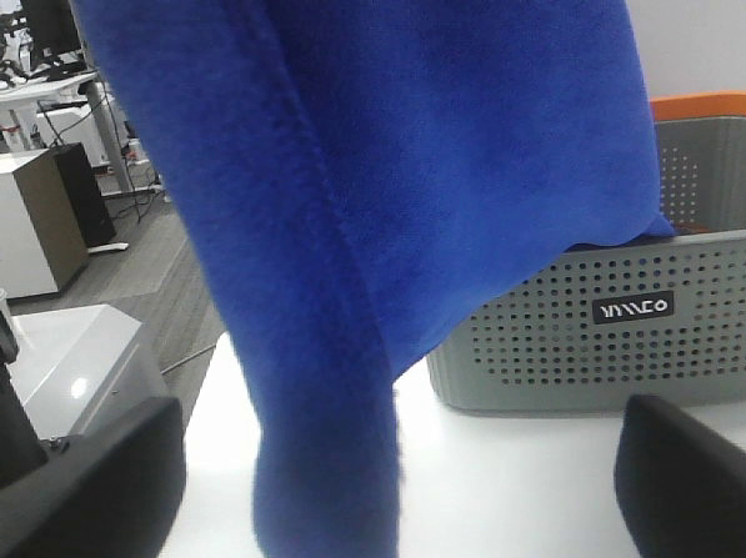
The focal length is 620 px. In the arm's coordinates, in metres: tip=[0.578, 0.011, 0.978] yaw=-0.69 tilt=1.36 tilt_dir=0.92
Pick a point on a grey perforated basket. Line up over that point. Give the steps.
Grey perforated basket: pixel (624, 313)
Spot straight below the gripper: below the picture
Error right in the picture ≈ 0.123 m
Error up in the picture ≈ 0.242 m
Picture right, in the arm's axes = (cos(yaw), sin(yaw)) = (cos(-0.69), sin(-0.69)) = (0.771, -0.637)
Picture up, in the arm's axes = (-sin(yaw), cos(yaw)) = (0.637, 0.771)
Move = error right × picture right + error up × picture up = 0.123 × (0.771, -0.637) + 0.242 × (0.637, 0.771) = (0.249, 0.108) m
New position = tip + move = (0.578, 0.011) + (0.249, 0.108) = (0.827, 0.119) m
Length of the move = √(0.249² + 0.108²) = 0.271 m
Lined up before the move (within 0.02 m)? 0.271 ≥ 0.02, so no
